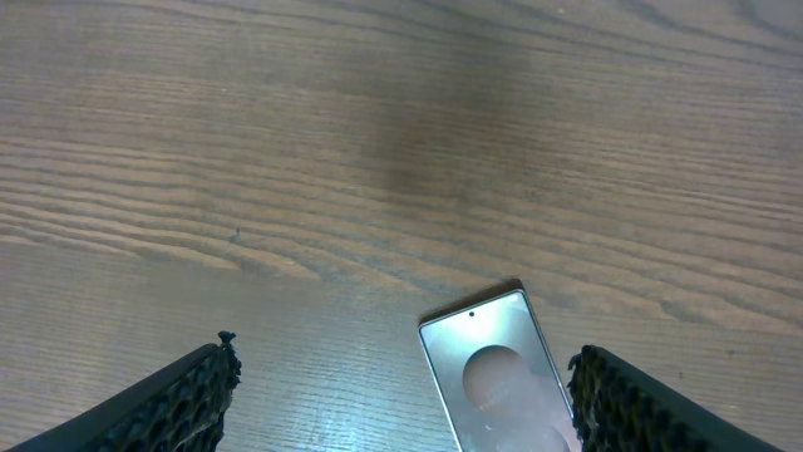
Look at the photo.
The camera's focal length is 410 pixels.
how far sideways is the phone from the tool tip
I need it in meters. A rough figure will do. right by 0.06
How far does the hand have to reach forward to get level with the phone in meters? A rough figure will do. 0.13
